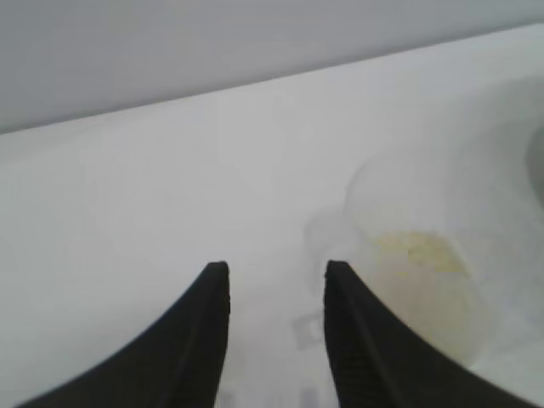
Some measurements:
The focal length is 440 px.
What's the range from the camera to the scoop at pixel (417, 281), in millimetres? roughly 239 mm
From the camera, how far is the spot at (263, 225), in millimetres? roughly 282 mm
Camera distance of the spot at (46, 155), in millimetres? roughly 361 mm
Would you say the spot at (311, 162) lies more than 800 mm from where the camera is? no
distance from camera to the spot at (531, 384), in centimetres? roughly 19 cm
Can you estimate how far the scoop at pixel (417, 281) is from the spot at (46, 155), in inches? roughly 12 in
